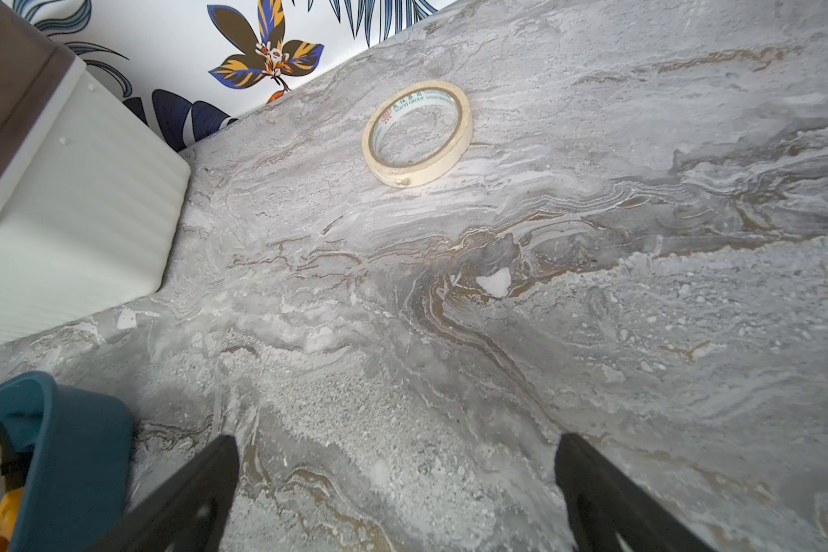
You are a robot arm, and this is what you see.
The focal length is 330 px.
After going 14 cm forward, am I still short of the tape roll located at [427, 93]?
Yes.
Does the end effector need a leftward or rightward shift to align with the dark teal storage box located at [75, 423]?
The dark teal storage box? left.
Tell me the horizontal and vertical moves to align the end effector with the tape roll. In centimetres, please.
Roughly 2.1 cm right and 8.7 cm up.
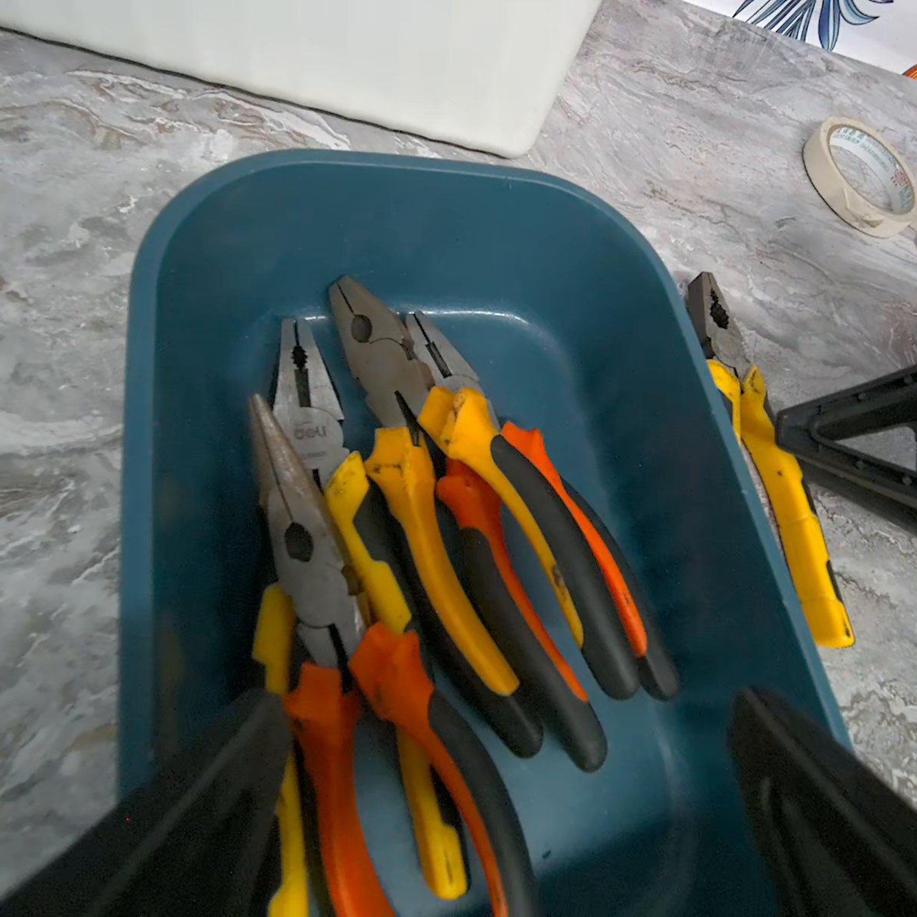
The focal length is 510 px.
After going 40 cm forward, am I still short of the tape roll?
No.
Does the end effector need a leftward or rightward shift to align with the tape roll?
The tape roll? right.
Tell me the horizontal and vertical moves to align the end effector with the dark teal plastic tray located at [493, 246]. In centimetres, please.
Roughly 0.7 cm left and 5.9 cm up.
